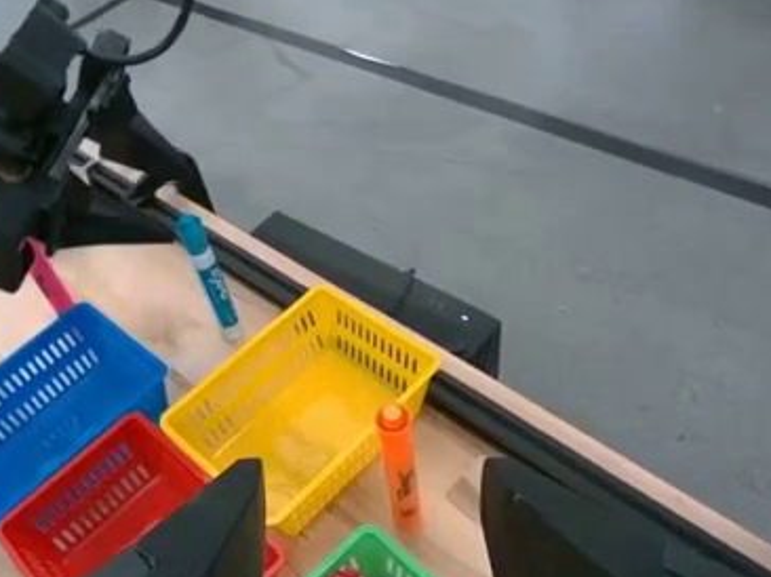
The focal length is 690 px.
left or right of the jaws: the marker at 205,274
left
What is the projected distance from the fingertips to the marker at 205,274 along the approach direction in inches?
15.2 in
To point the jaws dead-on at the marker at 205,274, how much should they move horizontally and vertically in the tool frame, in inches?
3.3 in left and 2.3 in down
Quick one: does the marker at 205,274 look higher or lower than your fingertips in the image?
higher
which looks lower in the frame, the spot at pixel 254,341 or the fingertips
the fingertips
